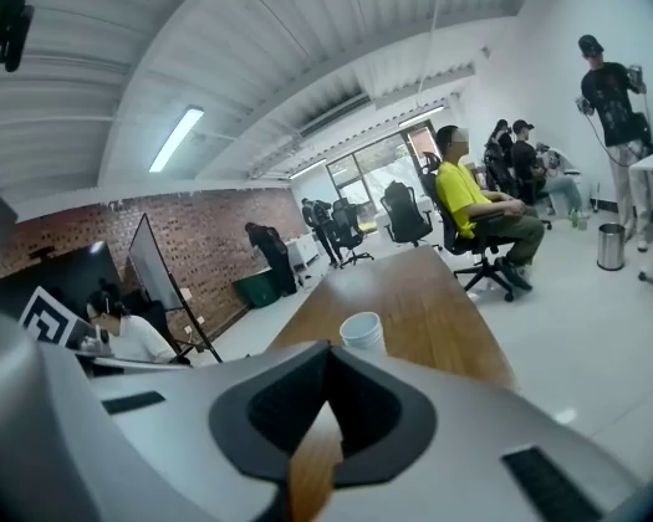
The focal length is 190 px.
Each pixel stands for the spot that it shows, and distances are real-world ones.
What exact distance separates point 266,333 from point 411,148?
550.4 centimetres

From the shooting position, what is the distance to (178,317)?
225.6 centimetres

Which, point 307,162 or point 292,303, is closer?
point 292,303

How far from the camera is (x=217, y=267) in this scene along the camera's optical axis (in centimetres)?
302.2

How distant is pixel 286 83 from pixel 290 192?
3819 millimetres

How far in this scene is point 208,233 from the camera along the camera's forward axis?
9.885 ft

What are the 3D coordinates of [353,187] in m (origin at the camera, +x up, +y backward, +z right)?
(2.056, -4.947, 0.766)

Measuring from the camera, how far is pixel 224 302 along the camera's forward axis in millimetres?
2992

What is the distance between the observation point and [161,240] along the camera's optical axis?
225.1 centimetres

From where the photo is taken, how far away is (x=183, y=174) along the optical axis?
8.928ft

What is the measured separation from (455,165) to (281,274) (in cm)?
287.3

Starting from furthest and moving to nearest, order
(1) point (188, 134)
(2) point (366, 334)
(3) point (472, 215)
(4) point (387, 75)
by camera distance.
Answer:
(4) point (387, 75) > (1) point (188, 134) > (3) point (472, 215) > (2) point (366, 334)

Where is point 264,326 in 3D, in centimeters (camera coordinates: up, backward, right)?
(-93.5, -255.2, -87.6)

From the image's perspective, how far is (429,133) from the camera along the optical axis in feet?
13.799

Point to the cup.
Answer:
[362, 331]

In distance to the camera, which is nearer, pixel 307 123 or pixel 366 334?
pixel 366 334

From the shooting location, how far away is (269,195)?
4.821 meters

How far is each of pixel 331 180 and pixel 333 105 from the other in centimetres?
227.9
